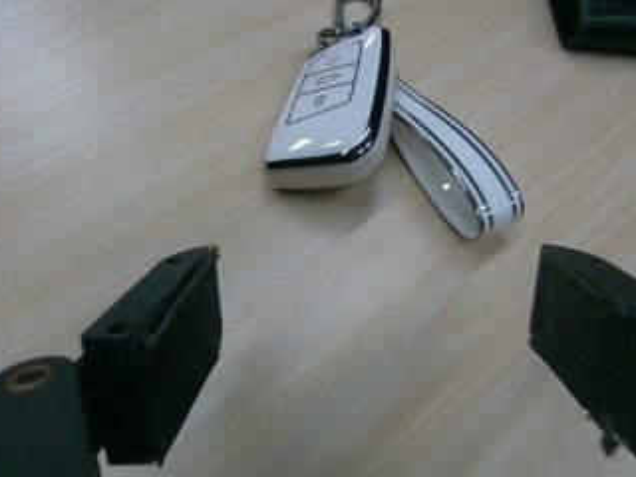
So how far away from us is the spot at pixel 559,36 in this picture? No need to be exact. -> 20 cm
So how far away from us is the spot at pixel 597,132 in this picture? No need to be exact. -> 17 cm
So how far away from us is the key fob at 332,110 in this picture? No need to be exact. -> 14 cm
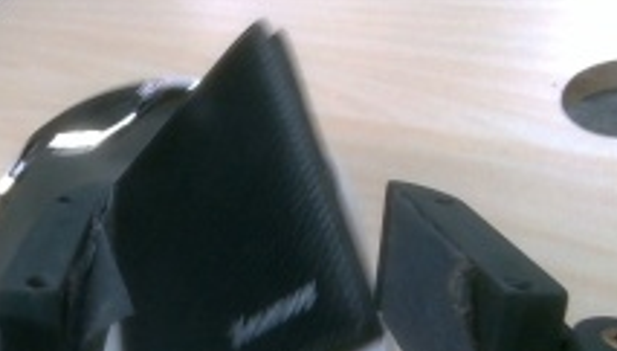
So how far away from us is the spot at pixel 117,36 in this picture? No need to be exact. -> 47 cm
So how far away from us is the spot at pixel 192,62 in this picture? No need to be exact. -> 42 cm
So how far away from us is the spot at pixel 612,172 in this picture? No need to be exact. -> 29 cm
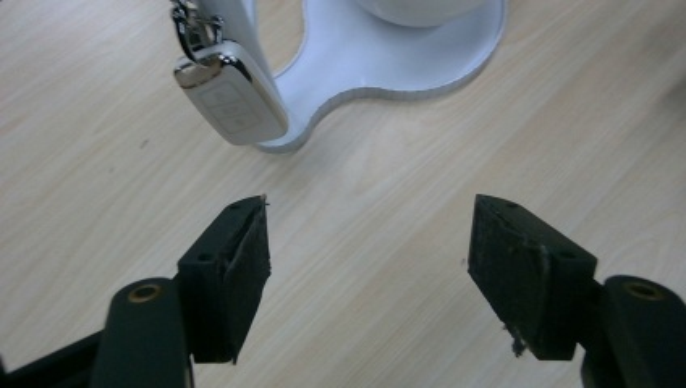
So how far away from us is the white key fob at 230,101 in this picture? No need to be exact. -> 18 cm
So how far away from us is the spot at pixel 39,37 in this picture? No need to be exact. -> 31 cm
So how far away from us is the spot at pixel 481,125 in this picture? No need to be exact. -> 28 cm
